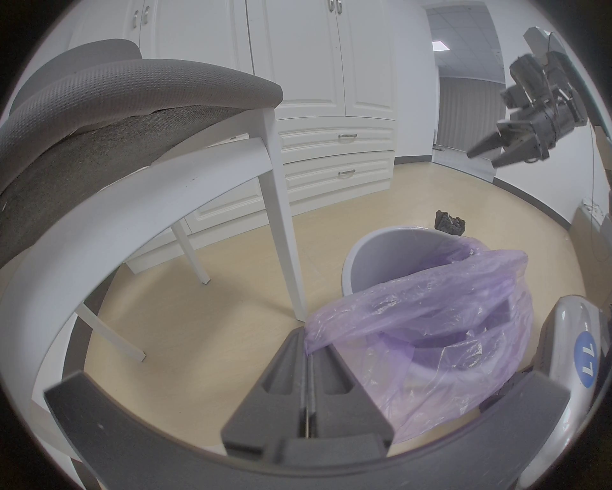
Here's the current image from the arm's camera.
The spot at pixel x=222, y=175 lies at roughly 5 in from the camera.
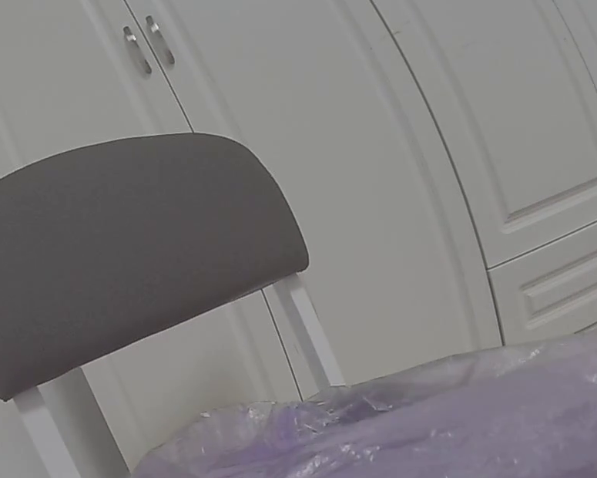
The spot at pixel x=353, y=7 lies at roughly 29 in from the camera.
